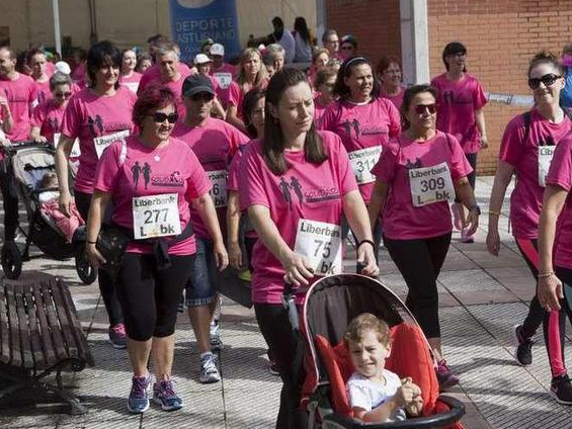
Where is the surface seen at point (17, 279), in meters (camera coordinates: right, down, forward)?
(-2.43, 0.59, 11.47)

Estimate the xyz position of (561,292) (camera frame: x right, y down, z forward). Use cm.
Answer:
(122, 35, 549)

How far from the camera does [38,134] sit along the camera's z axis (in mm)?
13129

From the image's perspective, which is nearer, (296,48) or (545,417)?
(545,417)

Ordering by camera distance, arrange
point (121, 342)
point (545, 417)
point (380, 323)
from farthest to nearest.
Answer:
point (121, 342) > point (545, 417) > point (380, 323)

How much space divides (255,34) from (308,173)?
28.1m

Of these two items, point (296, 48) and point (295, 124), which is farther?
point (296, 48)

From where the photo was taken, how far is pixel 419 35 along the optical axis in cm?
1700

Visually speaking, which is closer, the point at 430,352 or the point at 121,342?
the point at 430,352

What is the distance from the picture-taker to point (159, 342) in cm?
697

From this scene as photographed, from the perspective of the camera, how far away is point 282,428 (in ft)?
18.5

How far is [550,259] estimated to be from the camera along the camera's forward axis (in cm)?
544

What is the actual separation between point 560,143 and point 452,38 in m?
11.8

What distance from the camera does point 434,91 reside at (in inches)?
282

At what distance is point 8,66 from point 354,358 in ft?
31.7

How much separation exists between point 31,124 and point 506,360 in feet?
24.5

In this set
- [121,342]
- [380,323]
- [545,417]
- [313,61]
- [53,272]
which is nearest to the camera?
[380,323]

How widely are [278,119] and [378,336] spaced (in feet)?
3.82

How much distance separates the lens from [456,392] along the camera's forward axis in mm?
6988

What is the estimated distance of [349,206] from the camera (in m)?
5.59

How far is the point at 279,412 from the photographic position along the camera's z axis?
18.5 ft

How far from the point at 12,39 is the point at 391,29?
1826cm

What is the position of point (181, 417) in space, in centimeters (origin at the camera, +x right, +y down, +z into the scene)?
(-57, 110, 684)
